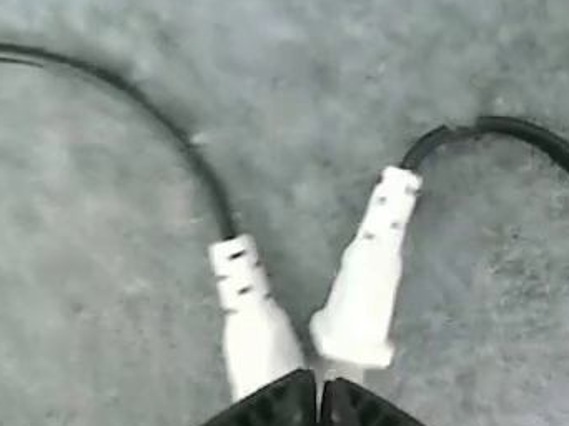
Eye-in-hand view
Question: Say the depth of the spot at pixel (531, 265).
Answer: 15.8 centimetres

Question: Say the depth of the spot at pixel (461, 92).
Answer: 14.8 centimetres

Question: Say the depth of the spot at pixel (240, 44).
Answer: 14.9 centimetres

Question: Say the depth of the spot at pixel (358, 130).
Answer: 15.2 centimetres

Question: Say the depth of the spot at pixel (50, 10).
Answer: 15.0 centimetres

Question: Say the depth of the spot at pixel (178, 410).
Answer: 17.7 centimetres

